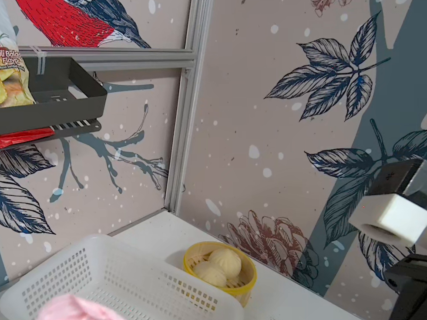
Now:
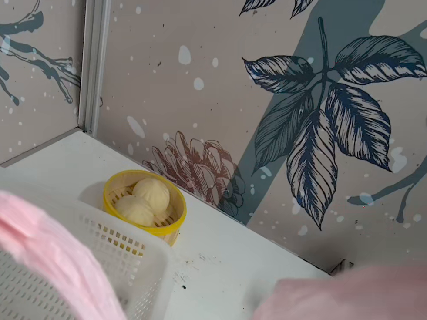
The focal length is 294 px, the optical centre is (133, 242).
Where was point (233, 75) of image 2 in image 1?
[298, 165]
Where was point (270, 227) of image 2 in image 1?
[349, 300]
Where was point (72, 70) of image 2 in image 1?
[162, 166]
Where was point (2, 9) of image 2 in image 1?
[118, 132]
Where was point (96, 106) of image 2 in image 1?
[180, 191]
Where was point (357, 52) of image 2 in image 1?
[413, 143]
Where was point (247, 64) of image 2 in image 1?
[310, 156]
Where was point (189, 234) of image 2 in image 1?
[262, 299]
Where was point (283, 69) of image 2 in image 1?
[343, 158]
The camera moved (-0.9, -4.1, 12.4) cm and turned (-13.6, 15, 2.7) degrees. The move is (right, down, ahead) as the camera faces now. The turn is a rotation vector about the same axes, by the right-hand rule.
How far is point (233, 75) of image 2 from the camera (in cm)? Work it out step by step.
In image 1: (298, 165)
Lens distortion: small, but non-square pixels can throw off triangulation
Depth by eye ≈ 59.5 cm
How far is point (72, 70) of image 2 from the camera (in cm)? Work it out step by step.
In image 1: (162, 166)
Lens distortion: small, but non-square pixels can throw off triangulation
Depth by eye ≈ 74.9 cm
